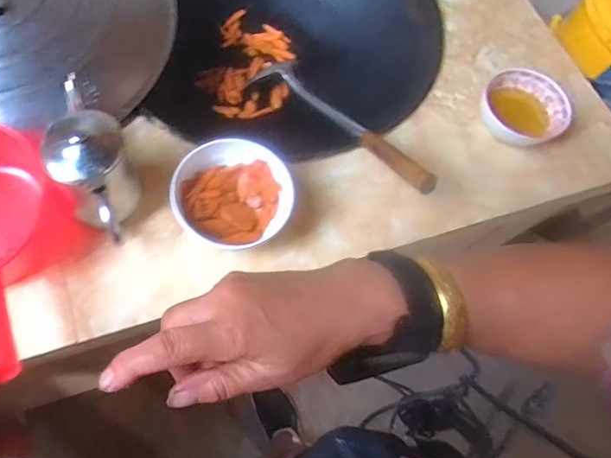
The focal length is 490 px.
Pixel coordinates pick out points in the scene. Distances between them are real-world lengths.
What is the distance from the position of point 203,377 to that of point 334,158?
449 millimetres

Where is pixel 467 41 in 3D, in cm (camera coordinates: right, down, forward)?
(24.1, -29.0, 81.7)

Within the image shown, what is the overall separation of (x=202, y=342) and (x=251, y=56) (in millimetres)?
752

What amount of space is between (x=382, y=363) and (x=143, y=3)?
594 millimetres

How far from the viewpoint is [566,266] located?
0.33 meters

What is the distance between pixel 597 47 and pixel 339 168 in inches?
17.35

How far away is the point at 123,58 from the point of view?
25.19 inches

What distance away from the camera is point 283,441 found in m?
1.18

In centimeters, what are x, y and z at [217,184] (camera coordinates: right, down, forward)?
(-11.2, -5.5, 59.8)

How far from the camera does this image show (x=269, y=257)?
60.8 centimetres

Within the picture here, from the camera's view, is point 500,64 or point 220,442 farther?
point 220,442

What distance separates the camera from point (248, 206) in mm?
605

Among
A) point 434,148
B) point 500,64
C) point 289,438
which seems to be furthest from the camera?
point 289,438

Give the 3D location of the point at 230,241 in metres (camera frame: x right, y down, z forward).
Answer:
(-0.092, 0.015, 0.576)

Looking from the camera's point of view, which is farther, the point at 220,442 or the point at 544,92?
the point at 220,442

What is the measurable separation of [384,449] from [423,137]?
417 mm

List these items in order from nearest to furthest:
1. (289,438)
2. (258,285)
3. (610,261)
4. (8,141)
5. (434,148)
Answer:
(258,285)
(610,261)
(8,141)
(434,148)
(289,438)

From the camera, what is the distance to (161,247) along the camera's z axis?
58.8 cm

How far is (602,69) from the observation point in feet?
2.70

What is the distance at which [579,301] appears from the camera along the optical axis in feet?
1.03

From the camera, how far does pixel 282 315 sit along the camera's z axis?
277 millimetres

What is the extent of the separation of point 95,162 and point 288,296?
304 mm

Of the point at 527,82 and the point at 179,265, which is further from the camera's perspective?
the point at 527,82
